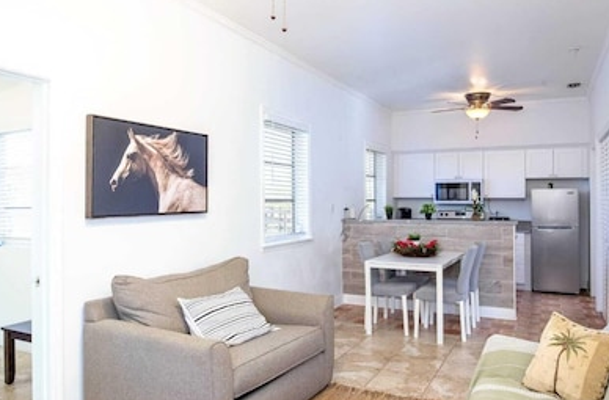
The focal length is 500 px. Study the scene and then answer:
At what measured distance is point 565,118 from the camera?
7.25m

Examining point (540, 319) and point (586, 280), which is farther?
point (586, 280)

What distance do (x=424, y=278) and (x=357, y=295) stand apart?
1052 mm

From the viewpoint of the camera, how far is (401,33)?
4.38 meters

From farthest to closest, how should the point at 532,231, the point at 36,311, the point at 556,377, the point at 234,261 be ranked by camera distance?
the point at 532,231 > the point at 234,261 > the point at 36,311 > the point at 556,377

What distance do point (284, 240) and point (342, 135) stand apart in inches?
76.3

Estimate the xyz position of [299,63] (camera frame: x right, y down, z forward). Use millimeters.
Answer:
(-62, -1414, 5190)

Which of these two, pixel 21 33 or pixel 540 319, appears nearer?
pixel 21 33

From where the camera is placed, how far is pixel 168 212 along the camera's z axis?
3.42 metres

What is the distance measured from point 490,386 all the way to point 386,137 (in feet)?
19.5

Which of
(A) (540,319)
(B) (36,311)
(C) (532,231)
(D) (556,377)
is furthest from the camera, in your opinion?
(C) (532,231)

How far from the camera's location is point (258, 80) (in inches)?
179

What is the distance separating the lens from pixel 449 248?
5.82 meters

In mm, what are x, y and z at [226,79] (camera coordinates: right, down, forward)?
(-641, -992, 4099)

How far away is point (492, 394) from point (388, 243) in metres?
3.98

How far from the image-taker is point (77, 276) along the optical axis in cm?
283

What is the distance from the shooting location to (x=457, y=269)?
5.91m

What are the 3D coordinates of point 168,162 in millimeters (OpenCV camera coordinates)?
(-928, -257, 3398)

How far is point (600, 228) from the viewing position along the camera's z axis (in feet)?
18.3

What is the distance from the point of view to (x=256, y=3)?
3.71 meters

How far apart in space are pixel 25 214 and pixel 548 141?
675cm

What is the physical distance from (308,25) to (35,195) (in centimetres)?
253

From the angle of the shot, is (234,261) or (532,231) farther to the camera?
(532,231)
